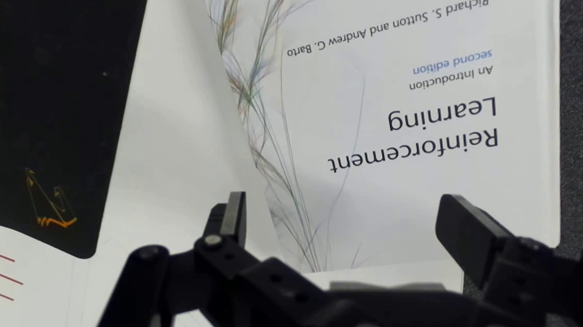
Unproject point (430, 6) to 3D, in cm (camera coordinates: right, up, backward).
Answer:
(7.4, 8.4, -19.3)

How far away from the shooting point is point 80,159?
305 mm

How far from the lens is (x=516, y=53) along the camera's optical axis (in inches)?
7.77

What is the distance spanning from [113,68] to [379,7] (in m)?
0.201

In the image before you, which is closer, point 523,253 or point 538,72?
point 523,253

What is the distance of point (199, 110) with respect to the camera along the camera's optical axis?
275mm

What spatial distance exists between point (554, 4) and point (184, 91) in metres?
0.233

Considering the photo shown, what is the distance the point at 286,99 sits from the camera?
22.2 centimetres

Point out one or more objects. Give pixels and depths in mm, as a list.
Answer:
- white book (389, 126): 221 mm

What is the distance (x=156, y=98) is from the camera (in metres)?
0.276

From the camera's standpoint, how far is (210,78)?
264 mm

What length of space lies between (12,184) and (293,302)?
0.361 m

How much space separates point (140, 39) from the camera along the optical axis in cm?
25.9

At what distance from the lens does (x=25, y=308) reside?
397 mm

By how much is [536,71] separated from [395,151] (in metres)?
0.084

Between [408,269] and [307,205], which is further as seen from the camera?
[408,269]

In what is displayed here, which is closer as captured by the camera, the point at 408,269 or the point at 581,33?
the point at 408,269

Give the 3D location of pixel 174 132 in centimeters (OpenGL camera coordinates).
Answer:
(-9.7, 2.6, -28.5)
